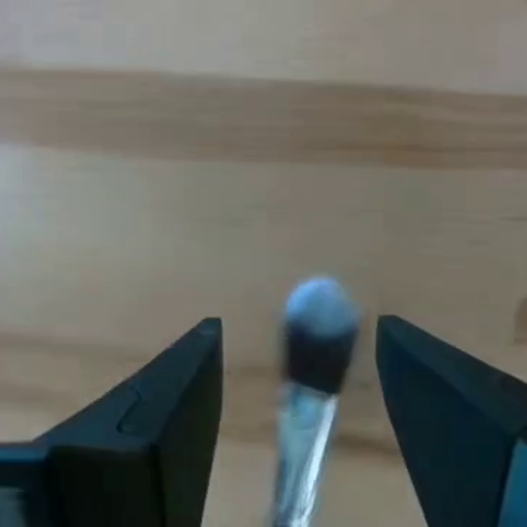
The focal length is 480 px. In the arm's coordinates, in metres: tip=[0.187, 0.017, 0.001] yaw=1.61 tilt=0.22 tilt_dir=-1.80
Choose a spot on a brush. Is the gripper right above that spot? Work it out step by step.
Brush: at (308, 384)
Going straight down, the gripper lands at: (321, 303)
Offset right in the image ≈ -0.002 m
Offset up in the image ≈ -0.025 m
Image right, in the arm's axes = (cos(yaw), sin(yaw)) = (cos(1.61), sin(1.61)) = (-0.039, 0.999)
Image up, in the arm's axes = (-sin(yaw), cos(yaw)) = (-0.999, -0.039)
Move = offset right × image right + offset up × image up = -0.002 × (-0.039, 0.999) + (-0.025) × (-0.999, -0.039) = (0.025, -0.001) m
Target = tip + move = (0.187, 0.017) + (0.025, -0.001) = (0.212, 0.016) m
Length of the move = √(0.025² + (-0.001)²) = 0.025 m
Lined up (within 0.02 m)? 0.025 ≥ 0.02, so no
